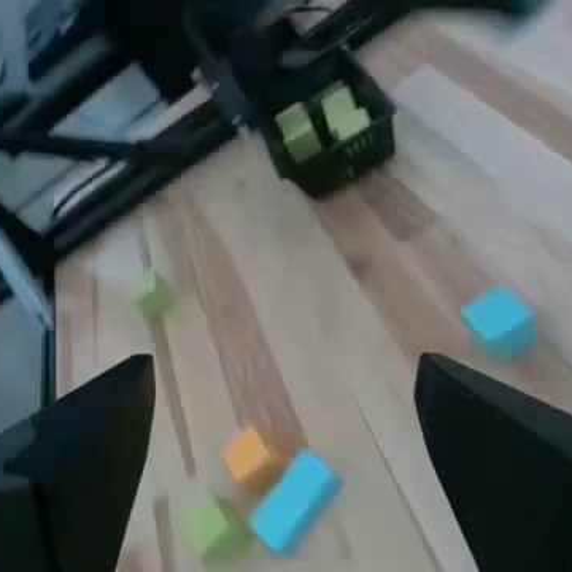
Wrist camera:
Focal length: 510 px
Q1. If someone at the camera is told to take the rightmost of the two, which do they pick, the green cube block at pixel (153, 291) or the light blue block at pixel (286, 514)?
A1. The light blue block.

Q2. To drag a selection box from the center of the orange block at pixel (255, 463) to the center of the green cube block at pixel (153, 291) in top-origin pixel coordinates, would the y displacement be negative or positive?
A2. Negative.

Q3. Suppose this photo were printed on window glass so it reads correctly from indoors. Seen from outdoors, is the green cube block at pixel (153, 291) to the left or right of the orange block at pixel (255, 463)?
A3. Right.

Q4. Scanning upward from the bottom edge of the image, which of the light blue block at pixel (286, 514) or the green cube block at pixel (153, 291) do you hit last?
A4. The green cube block.

